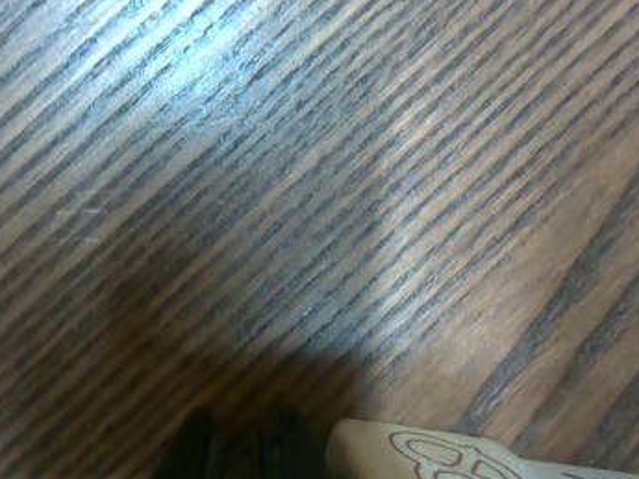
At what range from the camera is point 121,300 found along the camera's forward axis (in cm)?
9.2

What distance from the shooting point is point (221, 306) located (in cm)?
9.5

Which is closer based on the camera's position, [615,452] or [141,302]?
[141,302]

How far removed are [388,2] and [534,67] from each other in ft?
0.087

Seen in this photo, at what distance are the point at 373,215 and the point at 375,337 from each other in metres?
0.020

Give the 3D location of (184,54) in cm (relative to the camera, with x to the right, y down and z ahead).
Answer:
(-2.1, -2.9, 9.1)

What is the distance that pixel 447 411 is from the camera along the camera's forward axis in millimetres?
105

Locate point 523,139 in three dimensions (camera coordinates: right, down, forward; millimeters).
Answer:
(33, -16, 104)

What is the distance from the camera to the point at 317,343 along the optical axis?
0.099m

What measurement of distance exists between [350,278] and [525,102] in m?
0.041

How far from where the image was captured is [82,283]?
0.296ft

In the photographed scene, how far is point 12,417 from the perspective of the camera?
0.294 ft

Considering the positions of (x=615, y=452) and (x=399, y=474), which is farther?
(x=615, y=452)

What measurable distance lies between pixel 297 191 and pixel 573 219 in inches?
1.85

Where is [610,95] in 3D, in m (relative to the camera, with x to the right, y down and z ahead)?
(0.048, -0.024, 0.106)

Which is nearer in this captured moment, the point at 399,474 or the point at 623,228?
the point at 399,474

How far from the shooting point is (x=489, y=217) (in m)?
0.104

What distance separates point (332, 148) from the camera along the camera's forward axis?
0.097 m

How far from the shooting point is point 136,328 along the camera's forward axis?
93 millimetres

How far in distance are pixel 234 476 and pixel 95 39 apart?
7.3 centimetres

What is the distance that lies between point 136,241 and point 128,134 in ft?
0.055
